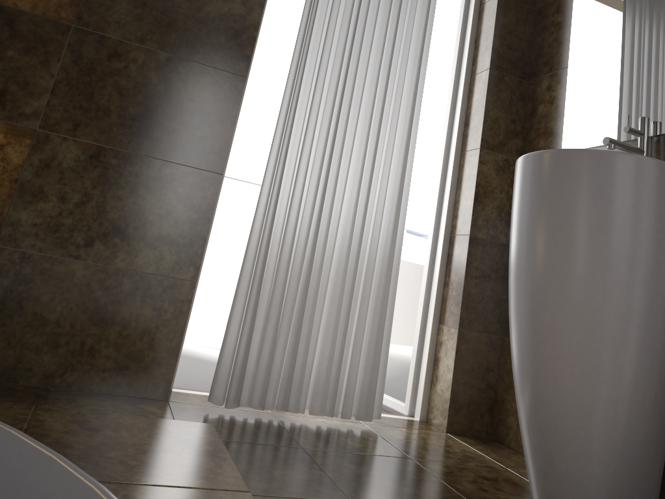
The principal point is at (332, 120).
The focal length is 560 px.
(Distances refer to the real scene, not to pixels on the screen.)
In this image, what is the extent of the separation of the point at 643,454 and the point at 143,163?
159 centimetres

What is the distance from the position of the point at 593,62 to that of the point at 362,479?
1.61m

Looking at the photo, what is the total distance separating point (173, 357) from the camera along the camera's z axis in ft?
5.73

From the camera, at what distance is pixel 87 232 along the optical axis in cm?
173

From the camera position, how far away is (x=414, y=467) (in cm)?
154

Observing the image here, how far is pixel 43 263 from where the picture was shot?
5.47ft

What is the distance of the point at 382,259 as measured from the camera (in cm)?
200

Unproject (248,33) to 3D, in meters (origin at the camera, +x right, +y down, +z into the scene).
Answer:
(-0.31, -0.32, 2.04)

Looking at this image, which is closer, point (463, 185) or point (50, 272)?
point (50, 272)

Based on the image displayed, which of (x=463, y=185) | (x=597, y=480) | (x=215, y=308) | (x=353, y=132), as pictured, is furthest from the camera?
(x=215, y=308)

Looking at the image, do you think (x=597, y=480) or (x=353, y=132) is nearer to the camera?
(x=597, y=480)

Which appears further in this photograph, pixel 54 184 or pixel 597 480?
pixel 54 184

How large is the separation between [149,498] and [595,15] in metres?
2.11

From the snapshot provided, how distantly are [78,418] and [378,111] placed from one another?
1.40 m

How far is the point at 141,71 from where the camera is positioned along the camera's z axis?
73.9 inches

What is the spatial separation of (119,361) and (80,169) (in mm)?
593

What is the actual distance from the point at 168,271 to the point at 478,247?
3.88 feet

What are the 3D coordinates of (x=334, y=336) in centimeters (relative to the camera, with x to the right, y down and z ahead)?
(1, 72, 188)

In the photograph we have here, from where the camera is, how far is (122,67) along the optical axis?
6.09ft

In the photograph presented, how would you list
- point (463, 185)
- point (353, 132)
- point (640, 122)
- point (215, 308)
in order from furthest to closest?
point (215, 308), point (463, 185), point (353, 132), point (640, 122)

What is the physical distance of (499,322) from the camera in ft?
7.18

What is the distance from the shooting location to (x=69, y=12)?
6.89 feet

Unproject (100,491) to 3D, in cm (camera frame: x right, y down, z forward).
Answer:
(-22, 36, 54)
